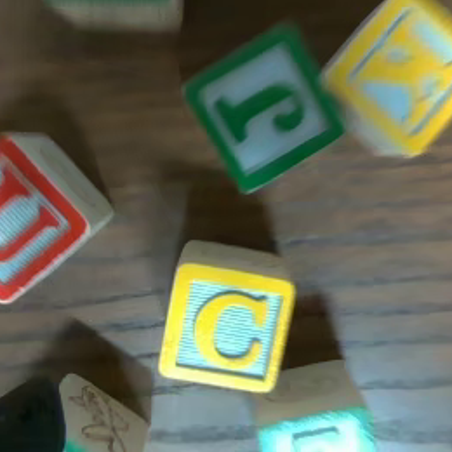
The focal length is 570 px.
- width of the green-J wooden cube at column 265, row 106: 2.9 centimetres
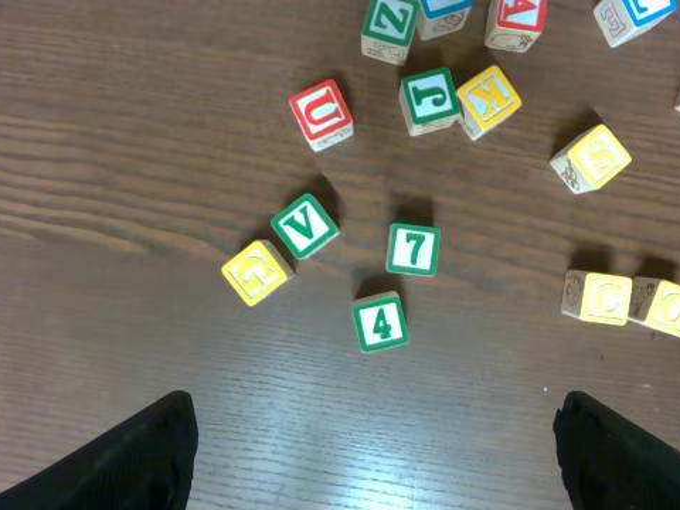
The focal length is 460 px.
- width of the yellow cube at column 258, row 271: 3.4 centimetres
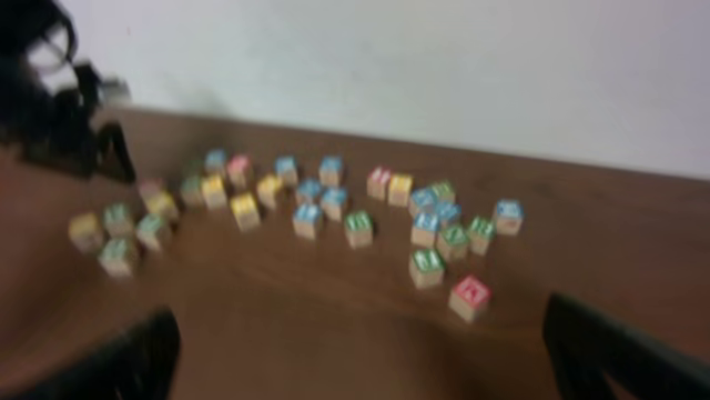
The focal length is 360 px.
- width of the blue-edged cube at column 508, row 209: 3.4 centimetres
